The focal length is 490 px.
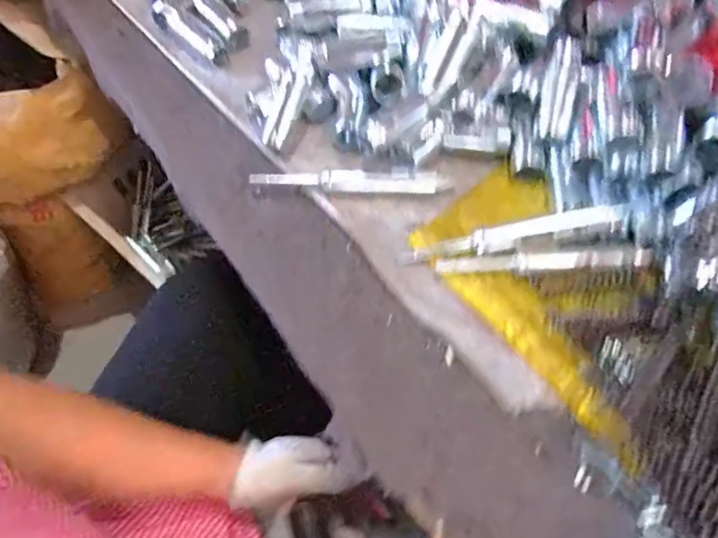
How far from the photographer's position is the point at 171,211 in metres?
0.884

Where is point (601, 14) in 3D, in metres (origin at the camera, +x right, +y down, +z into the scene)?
(0.186, -0.195, 0.380)

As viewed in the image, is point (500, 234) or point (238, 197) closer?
point (500, 234)

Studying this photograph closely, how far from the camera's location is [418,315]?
336mm

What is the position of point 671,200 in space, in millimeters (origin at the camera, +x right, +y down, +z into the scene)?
(215, -47, 339)

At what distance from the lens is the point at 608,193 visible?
354mm

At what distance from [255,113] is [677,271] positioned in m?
0.345

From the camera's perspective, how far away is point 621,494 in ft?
0.935

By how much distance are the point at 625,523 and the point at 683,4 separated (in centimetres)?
35.1

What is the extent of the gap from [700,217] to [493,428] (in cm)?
20.0

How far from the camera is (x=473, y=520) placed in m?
0.282

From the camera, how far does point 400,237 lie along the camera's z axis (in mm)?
364

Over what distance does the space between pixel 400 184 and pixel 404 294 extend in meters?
0.090

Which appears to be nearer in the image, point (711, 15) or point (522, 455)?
point (522, 455)

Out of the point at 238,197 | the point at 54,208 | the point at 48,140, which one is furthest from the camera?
the point at 54,208

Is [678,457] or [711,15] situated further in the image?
[711,15]

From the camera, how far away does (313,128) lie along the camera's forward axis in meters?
0.411

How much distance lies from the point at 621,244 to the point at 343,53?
0.865 ft

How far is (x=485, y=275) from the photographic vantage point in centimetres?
34.4

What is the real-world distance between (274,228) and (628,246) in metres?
0.258

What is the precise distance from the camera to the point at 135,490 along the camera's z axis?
1.232ft

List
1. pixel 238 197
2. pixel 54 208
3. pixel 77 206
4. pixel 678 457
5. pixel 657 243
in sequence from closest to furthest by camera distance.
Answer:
1. pixel 678 457
2. pixel 657 243
3. pixel 238 197
4. pixel 77 206
5. pixel 54 208

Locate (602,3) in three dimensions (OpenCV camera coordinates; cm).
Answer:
(18.5, -20.1, 37.7)
